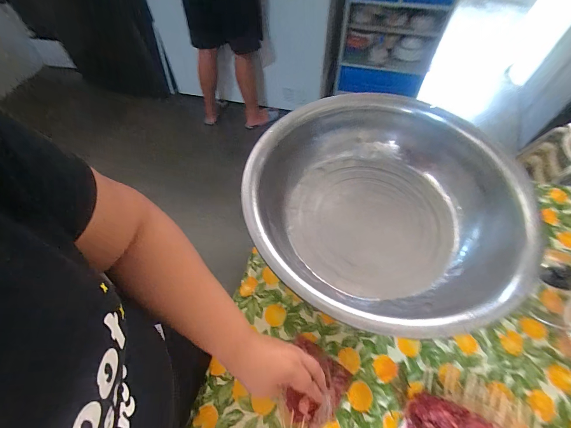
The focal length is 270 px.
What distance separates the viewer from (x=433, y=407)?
0.44 meters

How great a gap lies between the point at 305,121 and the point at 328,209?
0.24 m

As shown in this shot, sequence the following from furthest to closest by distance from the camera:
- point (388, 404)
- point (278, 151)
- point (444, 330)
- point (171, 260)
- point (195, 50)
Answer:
point (195, 50) → point (278, 151) → point (388, 404) → point (444, 330) → point (171, 260)

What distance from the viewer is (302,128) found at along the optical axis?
72.8cm

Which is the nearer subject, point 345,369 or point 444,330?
point 444,330

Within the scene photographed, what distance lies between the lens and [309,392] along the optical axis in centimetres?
38.8

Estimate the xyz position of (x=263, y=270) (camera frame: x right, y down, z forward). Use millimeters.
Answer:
(-53, 135, 646)

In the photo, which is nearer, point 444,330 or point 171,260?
point 171,260

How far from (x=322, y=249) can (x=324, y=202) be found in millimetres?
141

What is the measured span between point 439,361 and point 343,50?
191.3 centimetres

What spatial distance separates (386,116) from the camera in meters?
0.71

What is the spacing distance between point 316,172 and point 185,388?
59.2 centimetres

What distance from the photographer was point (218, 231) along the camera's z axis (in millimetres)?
1535

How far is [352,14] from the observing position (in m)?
1.61

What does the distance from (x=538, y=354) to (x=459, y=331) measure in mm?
253

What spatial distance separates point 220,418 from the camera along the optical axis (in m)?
0.49

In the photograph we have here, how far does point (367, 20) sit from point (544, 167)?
1255 millimetres

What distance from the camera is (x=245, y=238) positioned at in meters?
1.51

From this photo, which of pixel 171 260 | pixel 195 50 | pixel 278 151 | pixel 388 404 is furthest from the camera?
pixel 195 50

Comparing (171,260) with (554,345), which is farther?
(554,345)

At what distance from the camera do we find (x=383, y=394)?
512 mm

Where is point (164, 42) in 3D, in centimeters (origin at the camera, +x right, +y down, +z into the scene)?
(-79.2, -112.4, 178.2)

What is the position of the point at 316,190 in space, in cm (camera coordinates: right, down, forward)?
(8.6, -6.6, 76.9)
